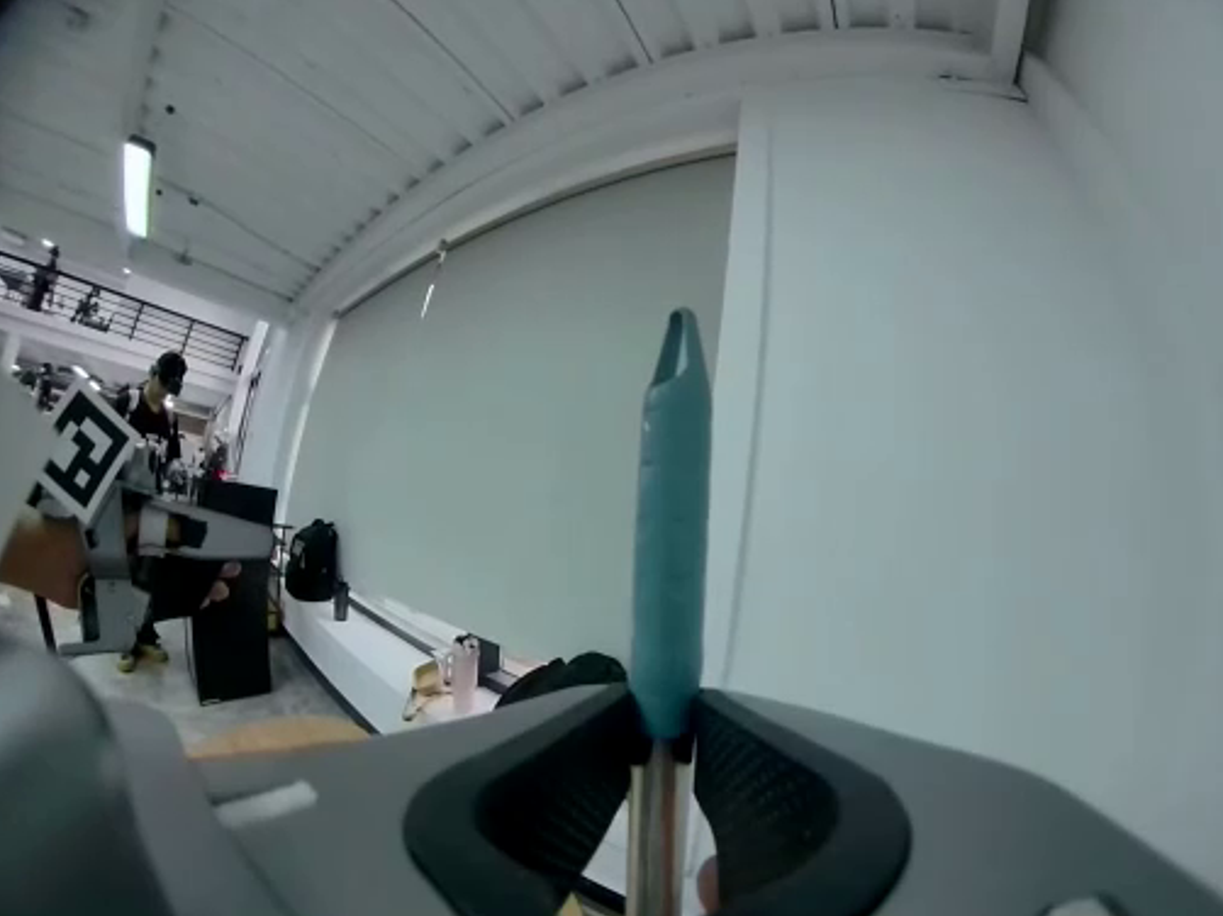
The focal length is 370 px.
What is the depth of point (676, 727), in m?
0.099
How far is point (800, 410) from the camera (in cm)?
70.3
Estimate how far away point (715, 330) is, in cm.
101.3
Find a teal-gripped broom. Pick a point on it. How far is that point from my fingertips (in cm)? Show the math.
Where the fingertips would meet: pixel (644, 687), depth ≈ 10.7 cm
Teal-gripped broom: pixel (668, 505), depth ≈ 9.5 cm
Ahead = object depth - fingertip depth = 9.5 - 10.7 = -1.2 cm
Right of the fingertips ≈ 0.7 cm
Down from the fingertips ≈ -5.5 cm
Total distance = sqrt(ahead^2 + right^2 + down^2) = sqrt((-1.2)^2 + 0.7^2 + (-5.5)^2) = 5.7 cm
